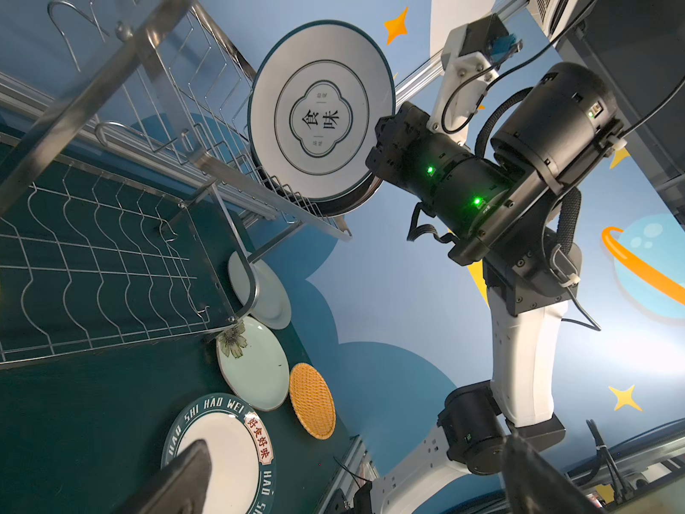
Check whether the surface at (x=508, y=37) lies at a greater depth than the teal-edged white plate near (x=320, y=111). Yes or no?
no
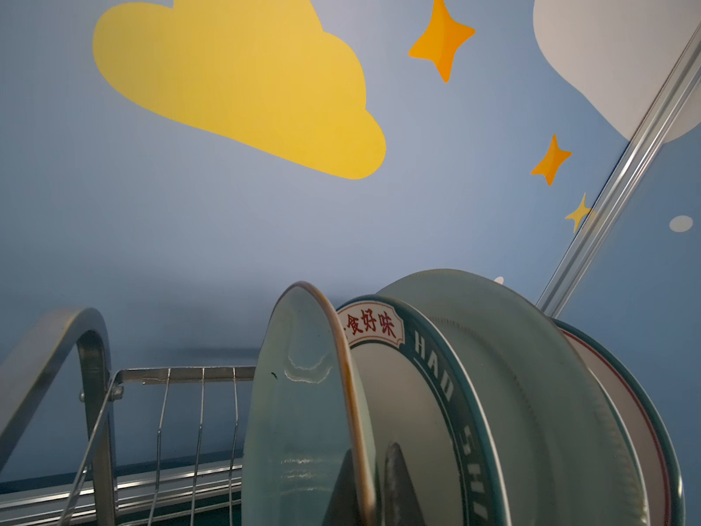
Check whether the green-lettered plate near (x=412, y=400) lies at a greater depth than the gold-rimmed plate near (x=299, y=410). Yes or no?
no
